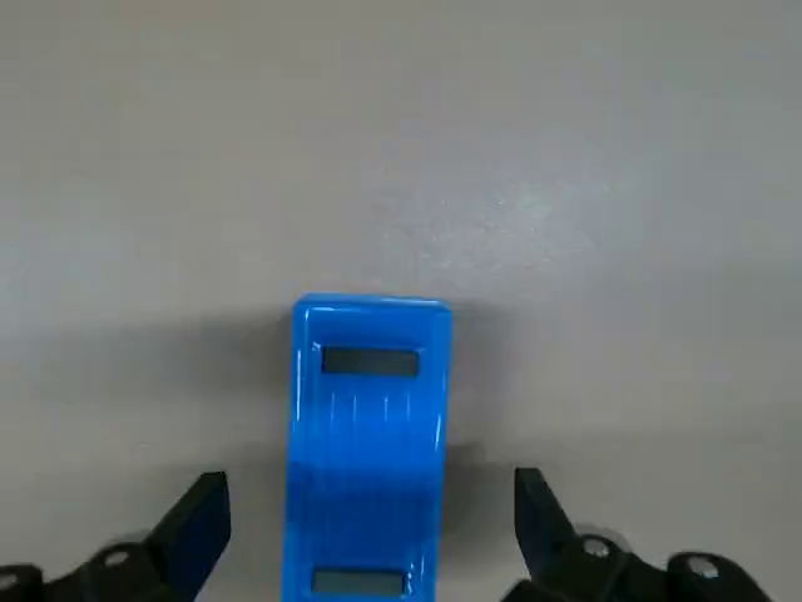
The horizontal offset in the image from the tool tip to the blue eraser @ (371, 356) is 0.1 cm left.
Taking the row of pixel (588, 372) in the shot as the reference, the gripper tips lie below it.
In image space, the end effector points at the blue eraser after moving up.
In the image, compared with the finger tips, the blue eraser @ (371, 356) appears higher.
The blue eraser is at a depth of 15.0 cm.
